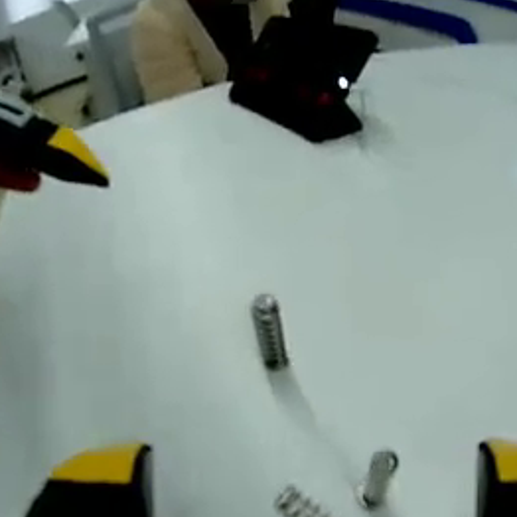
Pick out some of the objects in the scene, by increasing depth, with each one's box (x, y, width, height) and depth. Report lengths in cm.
1. metal cylinder: [357, 450, 42, 59]; 14.7 cm
2. metal cylinder: [251, 294, 37, 75]; 21.5 cm
3. black laptop: [231, 18, 146, 124]; 49.3 cm
4. gray chair: [85, 6, 59, 114]; 94.5 cm

